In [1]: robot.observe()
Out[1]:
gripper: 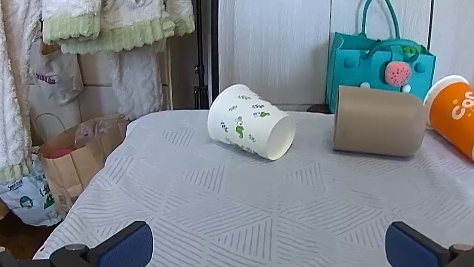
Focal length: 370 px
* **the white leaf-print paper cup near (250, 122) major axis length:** 98 millimeters.
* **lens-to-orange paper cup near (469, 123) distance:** 399 millimeters.
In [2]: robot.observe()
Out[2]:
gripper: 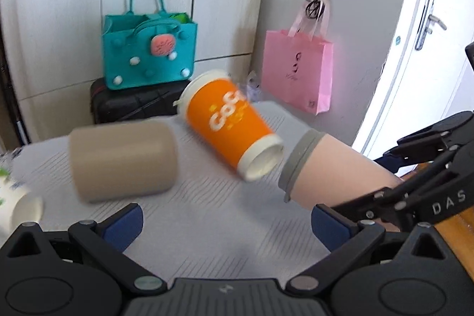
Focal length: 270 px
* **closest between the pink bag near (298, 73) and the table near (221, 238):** The table.
